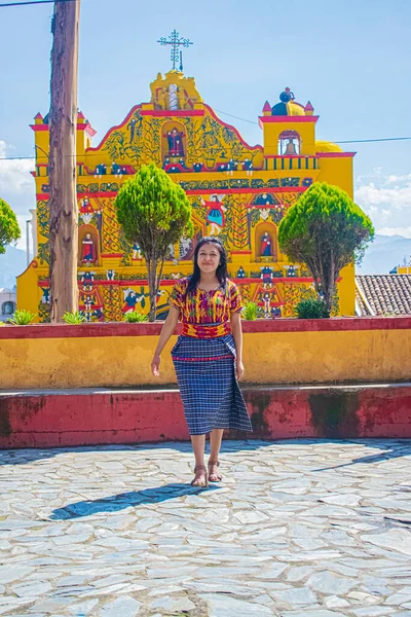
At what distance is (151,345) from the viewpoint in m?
8.09

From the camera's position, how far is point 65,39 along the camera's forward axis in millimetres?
11258

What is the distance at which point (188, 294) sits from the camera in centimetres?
555

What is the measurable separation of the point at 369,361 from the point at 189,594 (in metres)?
5.36

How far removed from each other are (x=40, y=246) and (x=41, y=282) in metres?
1.13

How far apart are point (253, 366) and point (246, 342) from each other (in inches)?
10.0

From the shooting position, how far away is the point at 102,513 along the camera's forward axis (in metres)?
4.75

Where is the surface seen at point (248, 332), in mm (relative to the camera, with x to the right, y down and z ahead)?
(438, 248, 8102)

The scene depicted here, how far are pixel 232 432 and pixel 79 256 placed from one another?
17677 mm

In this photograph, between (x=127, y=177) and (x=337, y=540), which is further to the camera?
(x=127, y=177)

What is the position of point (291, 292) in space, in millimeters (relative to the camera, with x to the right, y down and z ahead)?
(2584, -480, 23750)

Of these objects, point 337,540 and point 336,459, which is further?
point 336,459

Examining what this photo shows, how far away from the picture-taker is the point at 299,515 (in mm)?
4621

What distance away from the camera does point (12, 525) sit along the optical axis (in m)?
4.52

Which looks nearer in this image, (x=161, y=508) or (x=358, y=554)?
(x=358, y=554)

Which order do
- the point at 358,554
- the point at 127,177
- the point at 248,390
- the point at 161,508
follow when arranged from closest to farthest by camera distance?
the point at 358,554 → the point at 161,508 → the point at 248,390 → the point at 127,177

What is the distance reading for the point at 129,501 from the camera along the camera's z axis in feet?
16.6

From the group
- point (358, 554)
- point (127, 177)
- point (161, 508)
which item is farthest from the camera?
point (127, 177)

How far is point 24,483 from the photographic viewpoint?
5.70 m

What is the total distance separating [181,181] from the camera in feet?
79.7

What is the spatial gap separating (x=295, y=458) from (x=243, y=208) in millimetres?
18177

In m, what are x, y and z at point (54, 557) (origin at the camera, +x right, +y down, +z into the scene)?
(-0.73, 1.21, 3.82)

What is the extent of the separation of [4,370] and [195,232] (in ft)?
54.2
